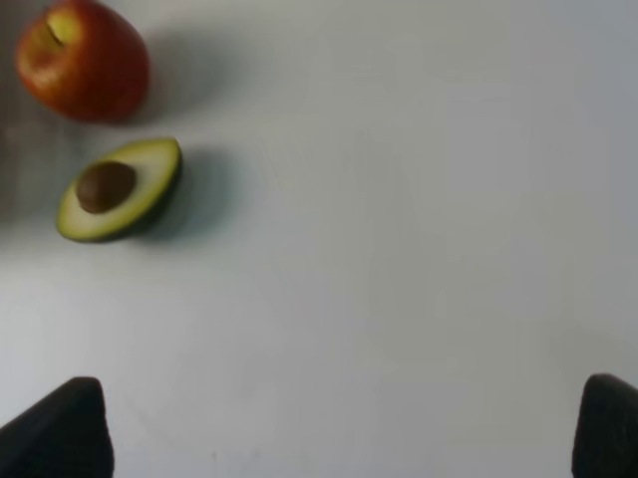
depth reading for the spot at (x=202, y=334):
38.5 cm
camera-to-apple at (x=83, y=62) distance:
38.7 cm
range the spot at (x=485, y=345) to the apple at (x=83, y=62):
30.1 cm
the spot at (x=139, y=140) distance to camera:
40.8 cm
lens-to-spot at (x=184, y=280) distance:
39.5 cm
